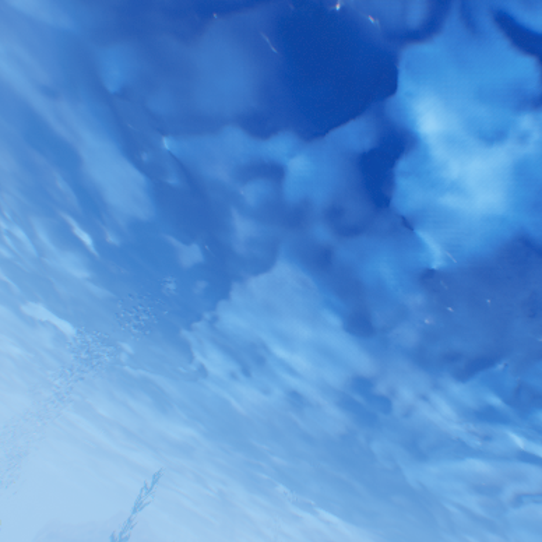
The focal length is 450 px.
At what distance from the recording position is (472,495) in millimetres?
15619

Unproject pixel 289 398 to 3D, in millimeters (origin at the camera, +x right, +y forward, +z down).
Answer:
(811, 17176, 4945)

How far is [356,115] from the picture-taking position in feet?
26.4

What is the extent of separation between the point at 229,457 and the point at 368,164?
2181 cm

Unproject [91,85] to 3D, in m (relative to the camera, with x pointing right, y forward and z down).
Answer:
(-4.05, 10.92, -4.25)

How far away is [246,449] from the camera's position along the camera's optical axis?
2350 cm

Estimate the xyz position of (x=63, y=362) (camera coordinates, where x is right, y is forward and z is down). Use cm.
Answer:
(-1188, 2759, 538)

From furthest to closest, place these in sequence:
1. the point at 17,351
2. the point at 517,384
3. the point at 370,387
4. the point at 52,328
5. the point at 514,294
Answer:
the point at 17,351 > the point at 52,328 > the point at 370,387 > the point at 517,384 > the point at 514,294

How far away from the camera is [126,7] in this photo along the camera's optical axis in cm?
901

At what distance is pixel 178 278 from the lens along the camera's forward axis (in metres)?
15.0

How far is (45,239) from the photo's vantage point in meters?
17.5

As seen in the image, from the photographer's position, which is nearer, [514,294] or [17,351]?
[514,294]

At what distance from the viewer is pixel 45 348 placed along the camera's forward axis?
27.3 metres

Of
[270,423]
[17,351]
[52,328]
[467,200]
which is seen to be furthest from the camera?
[17,351]

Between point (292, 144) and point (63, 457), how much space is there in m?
56.7

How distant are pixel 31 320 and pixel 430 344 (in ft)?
70.3

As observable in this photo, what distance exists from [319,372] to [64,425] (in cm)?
3367

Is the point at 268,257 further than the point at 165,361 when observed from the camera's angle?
No

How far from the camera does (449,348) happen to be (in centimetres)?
1099

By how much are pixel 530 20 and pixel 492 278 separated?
4.89 metres

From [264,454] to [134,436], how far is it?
13.3m

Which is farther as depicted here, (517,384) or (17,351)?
(17,351)

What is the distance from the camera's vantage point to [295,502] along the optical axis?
1027 inches
